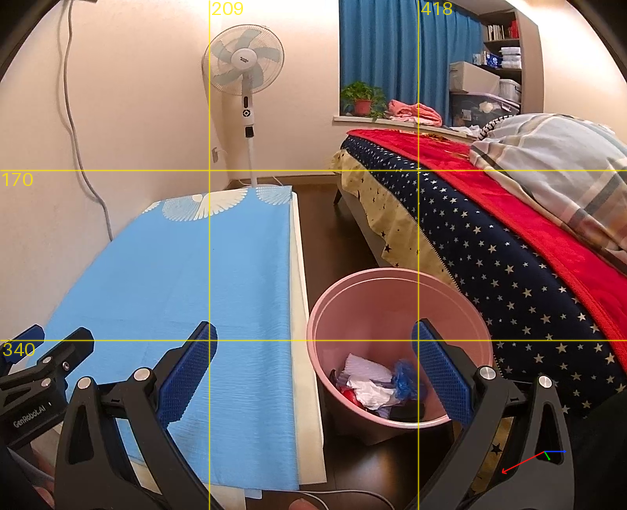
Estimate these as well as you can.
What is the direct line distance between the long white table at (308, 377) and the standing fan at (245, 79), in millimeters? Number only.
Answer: 1404
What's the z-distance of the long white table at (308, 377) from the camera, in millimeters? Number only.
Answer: 226
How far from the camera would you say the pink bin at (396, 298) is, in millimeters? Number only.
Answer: 380
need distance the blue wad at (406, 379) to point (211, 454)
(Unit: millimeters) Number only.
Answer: 344
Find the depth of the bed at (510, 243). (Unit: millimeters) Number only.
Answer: 228
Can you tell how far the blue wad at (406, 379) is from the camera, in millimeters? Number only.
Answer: 371
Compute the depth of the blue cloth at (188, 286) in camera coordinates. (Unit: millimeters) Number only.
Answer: 338
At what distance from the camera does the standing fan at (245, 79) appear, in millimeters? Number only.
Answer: 1015
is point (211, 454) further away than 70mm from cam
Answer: yep
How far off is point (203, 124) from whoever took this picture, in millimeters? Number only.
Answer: 1041
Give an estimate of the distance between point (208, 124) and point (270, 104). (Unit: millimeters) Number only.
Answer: 453
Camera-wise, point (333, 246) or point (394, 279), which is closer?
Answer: point (394, 279)
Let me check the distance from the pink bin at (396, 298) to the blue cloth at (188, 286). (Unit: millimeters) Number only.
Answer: 335
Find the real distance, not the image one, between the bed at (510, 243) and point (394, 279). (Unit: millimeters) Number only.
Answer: 193
